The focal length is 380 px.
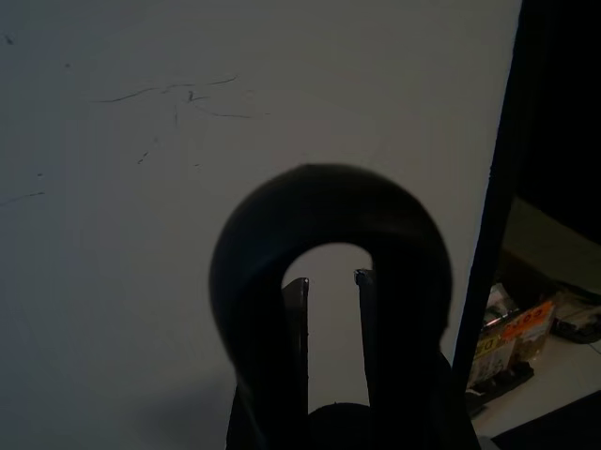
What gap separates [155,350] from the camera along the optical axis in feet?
1.19

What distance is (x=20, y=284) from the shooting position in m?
0.29

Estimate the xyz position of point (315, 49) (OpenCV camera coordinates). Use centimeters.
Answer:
(1.2, -12.5, 27.6)

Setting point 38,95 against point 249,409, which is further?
point 38,95

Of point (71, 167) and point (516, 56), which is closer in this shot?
point (71, 167)

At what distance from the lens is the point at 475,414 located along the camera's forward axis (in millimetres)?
706

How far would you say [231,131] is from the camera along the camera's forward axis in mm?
287

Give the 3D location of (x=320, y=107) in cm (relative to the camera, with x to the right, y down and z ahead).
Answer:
(1.6, -8.9, 30.0)

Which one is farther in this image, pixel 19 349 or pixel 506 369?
pixel 506 369

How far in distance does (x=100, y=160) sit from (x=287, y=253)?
0.25 m

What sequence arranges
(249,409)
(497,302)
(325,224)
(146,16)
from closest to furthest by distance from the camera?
(325,224) → (249,409) → (146,16) → (497,302)

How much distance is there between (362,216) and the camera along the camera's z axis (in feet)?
0.18

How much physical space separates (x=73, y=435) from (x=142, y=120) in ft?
1.09

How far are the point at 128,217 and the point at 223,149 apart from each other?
0.09 meters

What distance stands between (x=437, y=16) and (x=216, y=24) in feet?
0.55

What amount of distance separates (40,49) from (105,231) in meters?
0.13

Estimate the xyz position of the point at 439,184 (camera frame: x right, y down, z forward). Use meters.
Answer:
(0.140, -0.036, 0.379)

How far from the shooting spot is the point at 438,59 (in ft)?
1.01

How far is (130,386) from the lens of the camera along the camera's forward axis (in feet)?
1.23

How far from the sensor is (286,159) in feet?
1.02

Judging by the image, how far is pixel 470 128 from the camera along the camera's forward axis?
0.35m

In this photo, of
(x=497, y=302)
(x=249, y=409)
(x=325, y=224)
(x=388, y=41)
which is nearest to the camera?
(x=325, y=224)
